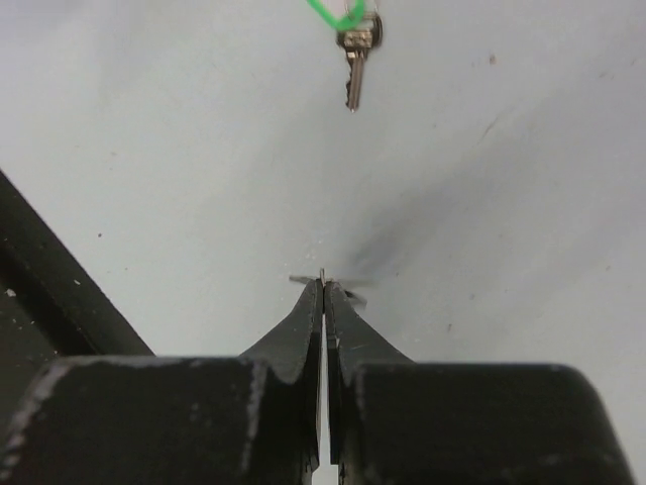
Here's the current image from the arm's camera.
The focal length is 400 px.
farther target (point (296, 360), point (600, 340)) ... Point (600, 340)
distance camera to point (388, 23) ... 21.4 cm
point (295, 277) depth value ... 21.8 cm
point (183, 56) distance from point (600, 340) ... 27.6 cm
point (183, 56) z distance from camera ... 22.2 cm
